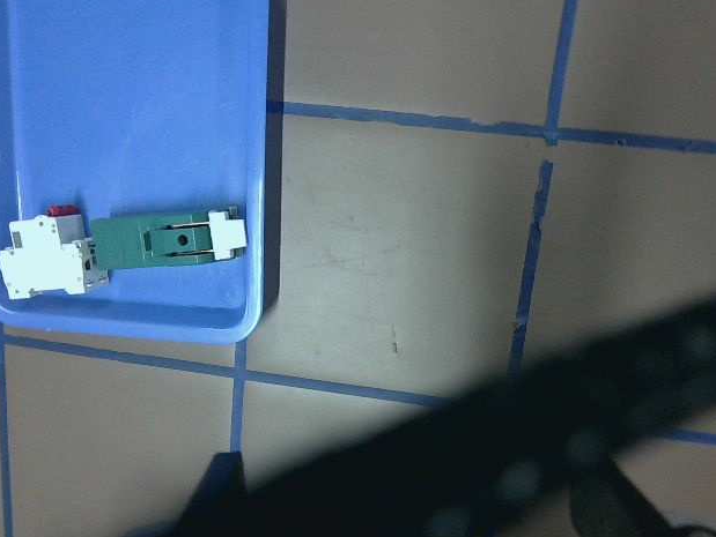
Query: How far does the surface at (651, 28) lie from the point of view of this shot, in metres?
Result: 0.398 meters
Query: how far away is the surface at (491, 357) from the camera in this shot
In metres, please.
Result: 0.458 meters
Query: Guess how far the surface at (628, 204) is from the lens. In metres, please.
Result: 0.422 meters
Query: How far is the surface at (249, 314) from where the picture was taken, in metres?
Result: 0.450 meters
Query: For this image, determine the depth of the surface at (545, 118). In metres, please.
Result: 0.419 meters
